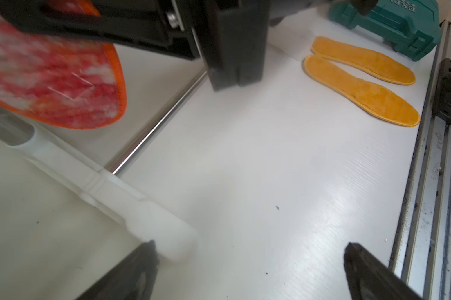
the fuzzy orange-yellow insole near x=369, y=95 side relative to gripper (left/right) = right
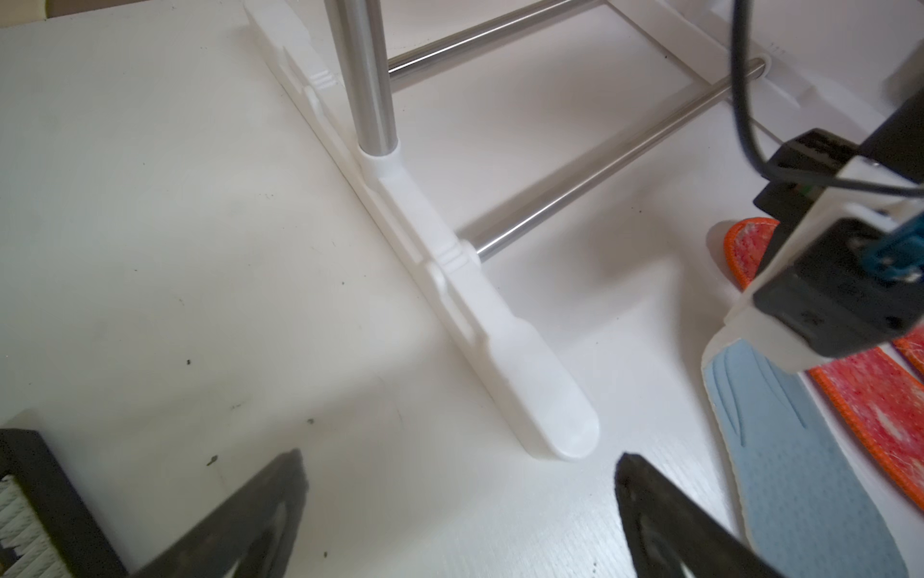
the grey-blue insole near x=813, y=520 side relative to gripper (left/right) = right
